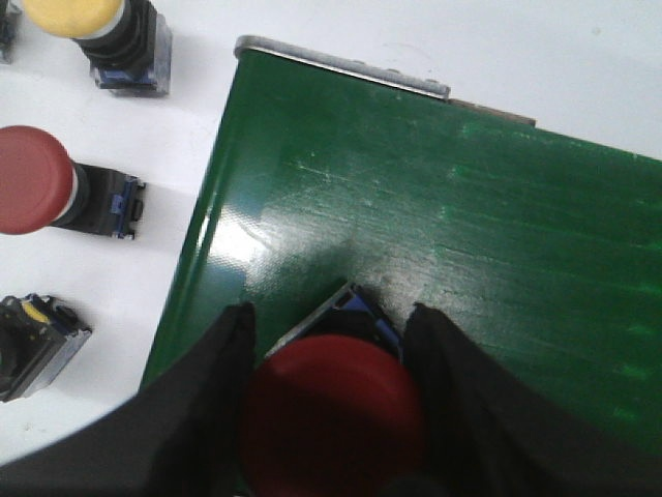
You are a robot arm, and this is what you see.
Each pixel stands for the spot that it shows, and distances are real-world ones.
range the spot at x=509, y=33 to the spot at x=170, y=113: 0.176 meters
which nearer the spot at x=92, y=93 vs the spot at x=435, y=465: The spot at x=435, y=465
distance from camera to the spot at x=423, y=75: 0.257 meters
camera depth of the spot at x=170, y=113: 0.255 meters
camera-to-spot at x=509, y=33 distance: 0.259 meters
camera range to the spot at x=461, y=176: 0.181 meters
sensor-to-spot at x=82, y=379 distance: 0.244 meters
